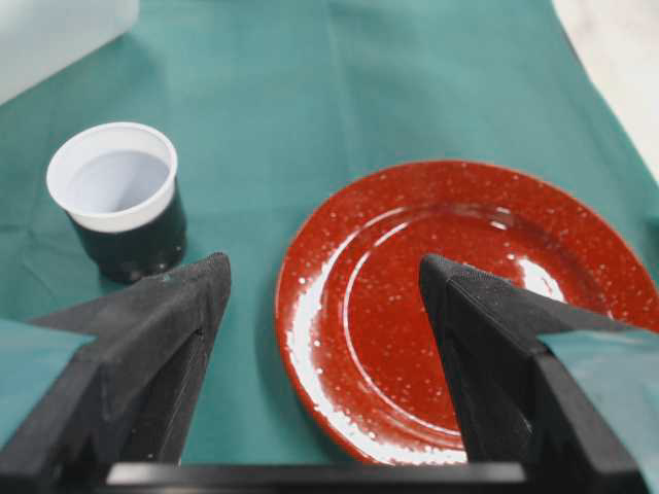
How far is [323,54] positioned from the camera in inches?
23.97

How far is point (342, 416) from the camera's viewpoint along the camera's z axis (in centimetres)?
39.3

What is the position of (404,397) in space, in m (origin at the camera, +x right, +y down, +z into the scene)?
(0.052, 0.098, 0.411)

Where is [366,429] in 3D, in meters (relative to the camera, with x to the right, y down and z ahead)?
(0.026, 0.112, 0.390)

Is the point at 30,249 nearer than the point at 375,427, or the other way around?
the point at 375,427

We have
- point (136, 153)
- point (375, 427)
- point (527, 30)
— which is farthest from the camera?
point (527, 30)

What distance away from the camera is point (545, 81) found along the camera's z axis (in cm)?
59.2

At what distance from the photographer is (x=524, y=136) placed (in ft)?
1.81

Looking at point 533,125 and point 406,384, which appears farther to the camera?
point 533,125

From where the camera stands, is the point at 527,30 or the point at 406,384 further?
the point at 527,30

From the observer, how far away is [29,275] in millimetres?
462

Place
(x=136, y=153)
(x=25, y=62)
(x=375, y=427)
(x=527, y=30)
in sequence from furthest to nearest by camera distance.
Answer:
(x=527, y=30)
(x=25, y=62)
(x=136, y=153)
(x=375, y=427)

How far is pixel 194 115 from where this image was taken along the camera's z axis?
0.56 meters

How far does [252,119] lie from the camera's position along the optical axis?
0.56 meters

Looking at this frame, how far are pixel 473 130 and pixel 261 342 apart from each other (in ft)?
0.86

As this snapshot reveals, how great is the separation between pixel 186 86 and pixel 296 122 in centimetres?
10.7

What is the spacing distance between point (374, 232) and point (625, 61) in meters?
1.46

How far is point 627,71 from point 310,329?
1.51 meters

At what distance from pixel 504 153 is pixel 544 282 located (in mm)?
128

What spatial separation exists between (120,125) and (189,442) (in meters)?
0.21

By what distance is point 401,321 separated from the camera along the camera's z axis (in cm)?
44.3

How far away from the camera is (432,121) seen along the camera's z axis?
56.0cm

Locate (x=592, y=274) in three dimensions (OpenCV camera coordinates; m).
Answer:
(0.190, 0.023, 0.459)
